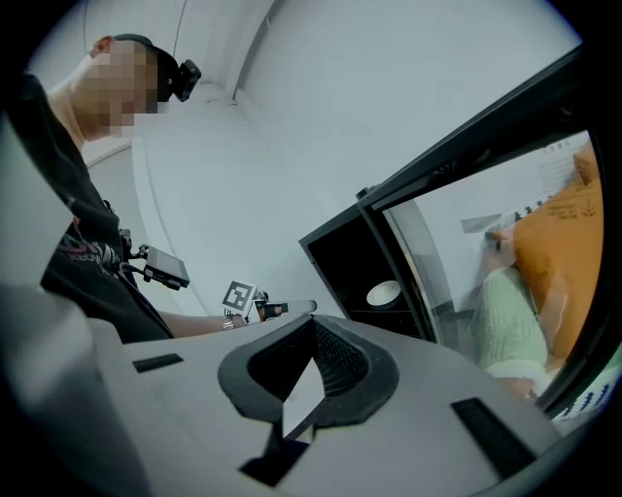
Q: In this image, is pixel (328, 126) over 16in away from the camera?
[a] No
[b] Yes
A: [b]
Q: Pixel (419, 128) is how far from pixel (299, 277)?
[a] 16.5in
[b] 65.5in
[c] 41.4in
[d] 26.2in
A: [c]
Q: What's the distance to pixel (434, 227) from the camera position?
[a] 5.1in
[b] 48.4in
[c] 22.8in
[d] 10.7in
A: [c]
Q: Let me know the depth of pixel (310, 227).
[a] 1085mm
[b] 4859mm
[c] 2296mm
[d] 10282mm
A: [a]
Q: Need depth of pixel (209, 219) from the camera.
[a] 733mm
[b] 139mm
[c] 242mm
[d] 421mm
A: [a]
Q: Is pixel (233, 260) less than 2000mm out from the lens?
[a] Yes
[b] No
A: [a]
